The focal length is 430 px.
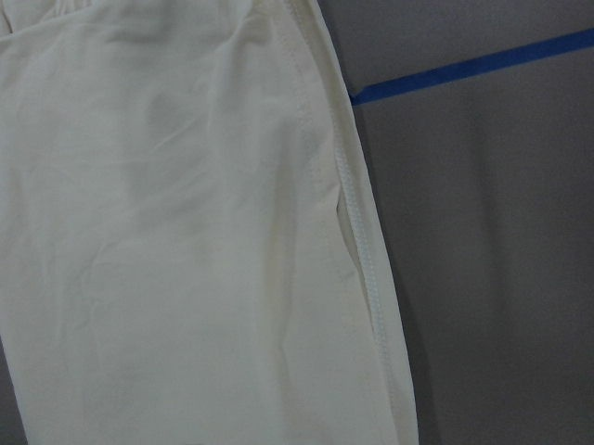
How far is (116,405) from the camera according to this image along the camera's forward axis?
0.324 meters

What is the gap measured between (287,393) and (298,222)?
11.7 centimetres

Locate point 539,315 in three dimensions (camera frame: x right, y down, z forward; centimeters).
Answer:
(14.5, 5.7, 25.7)

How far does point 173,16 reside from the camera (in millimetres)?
302

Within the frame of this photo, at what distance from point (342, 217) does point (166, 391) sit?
18.2 centimetres

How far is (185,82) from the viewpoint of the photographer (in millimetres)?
302

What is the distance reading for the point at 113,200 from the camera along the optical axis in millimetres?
311

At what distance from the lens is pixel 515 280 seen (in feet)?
0.849

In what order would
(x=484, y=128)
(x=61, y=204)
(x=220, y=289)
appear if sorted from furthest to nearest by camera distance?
(x=61, y=204) > (x=220, y=289) > (x=484, y=128)

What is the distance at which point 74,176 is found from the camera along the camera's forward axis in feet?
1.035

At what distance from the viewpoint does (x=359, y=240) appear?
27.5 centimetres

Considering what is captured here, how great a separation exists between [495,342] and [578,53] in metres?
0.176

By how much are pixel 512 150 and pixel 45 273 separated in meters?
0.340

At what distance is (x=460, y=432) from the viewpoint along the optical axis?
27.1cm

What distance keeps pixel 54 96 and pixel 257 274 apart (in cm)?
21.2

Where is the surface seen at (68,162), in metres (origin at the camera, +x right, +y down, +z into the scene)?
(-0.171, -0.044, 0.319)

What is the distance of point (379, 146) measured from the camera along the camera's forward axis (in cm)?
27.3

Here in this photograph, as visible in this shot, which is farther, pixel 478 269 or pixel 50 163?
pixel 50 163

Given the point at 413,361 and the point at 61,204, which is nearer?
the point at 413,361

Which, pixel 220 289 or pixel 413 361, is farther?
pixel 220 289

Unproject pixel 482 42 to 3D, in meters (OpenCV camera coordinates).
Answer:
(0.110, -0.107, 0.256)

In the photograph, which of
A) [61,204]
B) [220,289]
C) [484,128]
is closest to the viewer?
[484,128]
